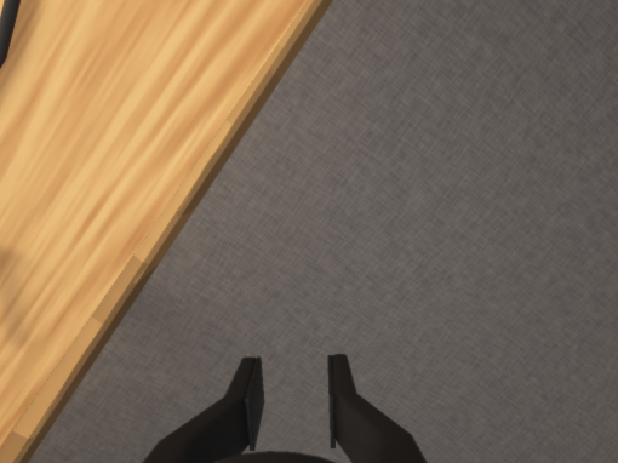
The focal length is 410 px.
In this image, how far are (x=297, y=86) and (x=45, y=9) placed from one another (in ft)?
2.11

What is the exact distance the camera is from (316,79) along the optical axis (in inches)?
29.56

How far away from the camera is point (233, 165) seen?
0.78 metres

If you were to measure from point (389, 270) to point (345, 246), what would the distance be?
0.339 feet

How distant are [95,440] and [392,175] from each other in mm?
851

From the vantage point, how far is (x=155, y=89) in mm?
145

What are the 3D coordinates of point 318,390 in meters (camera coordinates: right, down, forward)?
(0.020, 0.347, 0.885)

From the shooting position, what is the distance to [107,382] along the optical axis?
0.87 metres

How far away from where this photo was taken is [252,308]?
842 mm

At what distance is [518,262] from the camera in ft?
2.72

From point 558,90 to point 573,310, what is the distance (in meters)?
0.45

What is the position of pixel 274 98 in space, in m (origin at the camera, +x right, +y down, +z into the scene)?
(-0.061, -0.237, 0.757)

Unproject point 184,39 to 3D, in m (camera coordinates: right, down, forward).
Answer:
(-0.041, -0.064, 0.142)

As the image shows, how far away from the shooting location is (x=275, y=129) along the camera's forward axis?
2.520 ft

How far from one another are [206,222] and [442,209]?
45.9 centimetres

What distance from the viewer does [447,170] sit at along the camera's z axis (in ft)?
2.58

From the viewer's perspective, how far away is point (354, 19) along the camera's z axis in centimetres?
73.1
